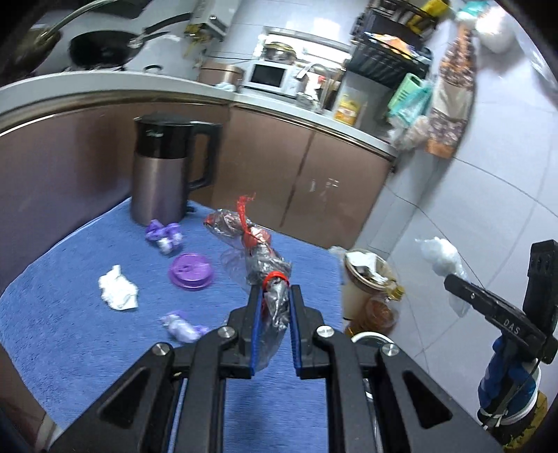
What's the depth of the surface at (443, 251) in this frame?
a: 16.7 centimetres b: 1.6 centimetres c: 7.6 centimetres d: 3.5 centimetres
a: 16.7 centimetres
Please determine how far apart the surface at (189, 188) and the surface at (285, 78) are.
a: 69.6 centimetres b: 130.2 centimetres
b: 130.2 centimetres
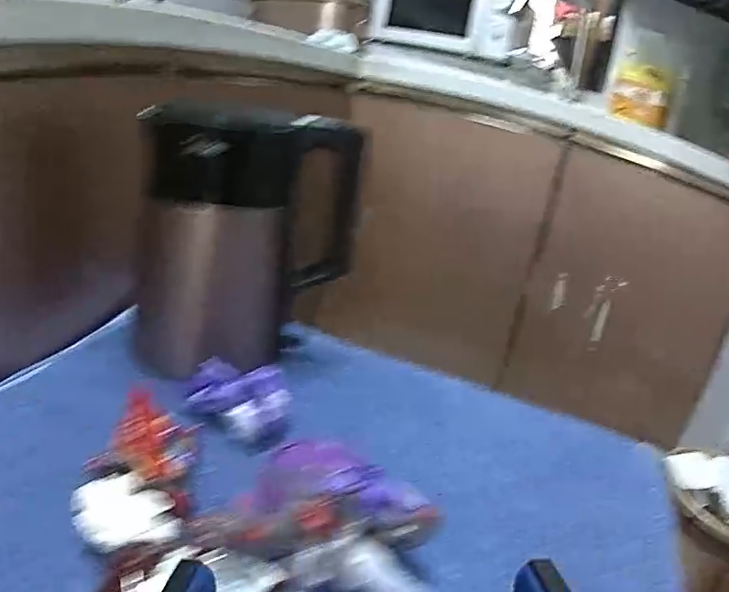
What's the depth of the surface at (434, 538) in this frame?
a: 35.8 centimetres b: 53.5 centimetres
a: 35.8 centimetres
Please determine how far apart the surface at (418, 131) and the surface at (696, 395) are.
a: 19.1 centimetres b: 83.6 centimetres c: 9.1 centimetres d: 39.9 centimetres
b: 83.6 centimetres
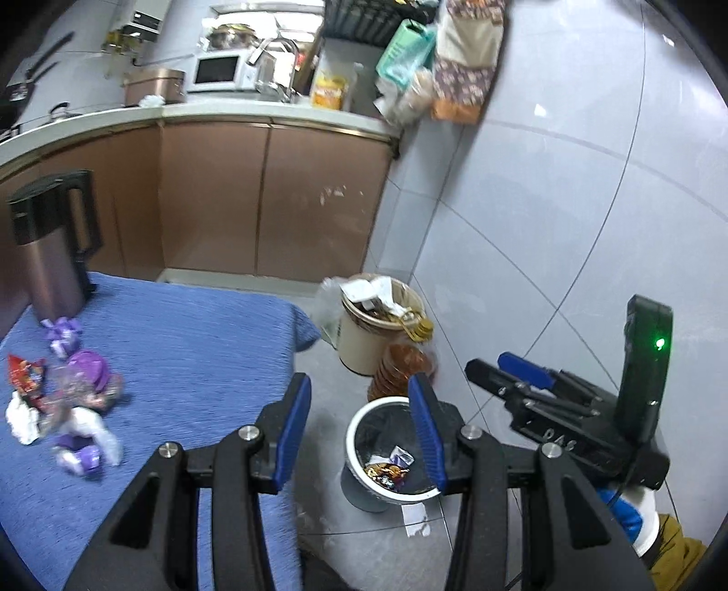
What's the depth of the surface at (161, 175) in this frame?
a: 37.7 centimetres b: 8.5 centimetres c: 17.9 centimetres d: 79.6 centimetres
d: 79.6 centimetres
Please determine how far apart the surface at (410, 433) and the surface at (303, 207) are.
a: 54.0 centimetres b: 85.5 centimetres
b: 85.5 centimetres
